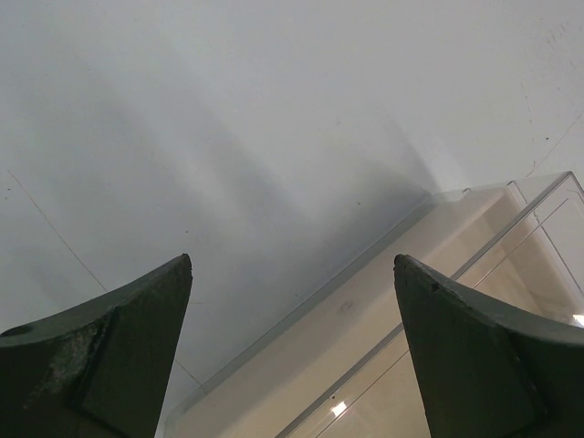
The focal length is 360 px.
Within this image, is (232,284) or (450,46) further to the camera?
(450,46)

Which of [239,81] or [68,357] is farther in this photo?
[239,81]

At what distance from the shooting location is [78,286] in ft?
0.65

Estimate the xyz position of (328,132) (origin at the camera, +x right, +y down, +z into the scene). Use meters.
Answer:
(0.023, -0.060, 0.241)

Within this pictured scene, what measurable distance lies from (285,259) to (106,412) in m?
0.15

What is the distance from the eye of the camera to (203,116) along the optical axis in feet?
0.72

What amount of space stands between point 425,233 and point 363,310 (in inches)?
2.80

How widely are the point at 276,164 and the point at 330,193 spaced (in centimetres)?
4.1

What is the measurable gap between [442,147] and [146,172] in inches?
8.15

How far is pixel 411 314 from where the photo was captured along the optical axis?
0.13 meters

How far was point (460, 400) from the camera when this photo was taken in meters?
0.09

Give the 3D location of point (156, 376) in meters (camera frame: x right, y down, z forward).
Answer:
(-0.044, 0.049, 0.112)

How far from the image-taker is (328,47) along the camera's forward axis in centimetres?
24.3

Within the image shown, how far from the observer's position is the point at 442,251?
0.21 meters

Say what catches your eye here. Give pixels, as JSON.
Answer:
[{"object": "clear case", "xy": [511, 196]}]

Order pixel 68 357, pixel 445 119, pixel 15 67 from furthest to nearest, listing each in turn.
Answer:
pixel 445 119, pixel 15 67, pixel 68 357

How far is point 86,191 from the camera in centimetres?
20.0

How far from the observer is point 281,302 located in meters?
0.23
